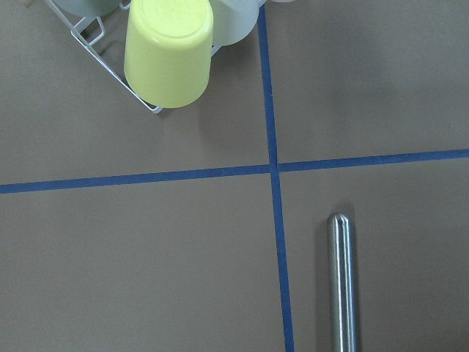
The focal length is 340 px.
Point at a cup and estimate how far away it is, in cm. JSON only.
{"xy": [170, 32], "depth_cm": 23.0}
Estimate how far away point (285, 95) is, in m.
0.389
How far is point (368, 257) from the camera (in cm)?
37.9
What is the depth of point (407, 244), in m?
0.380
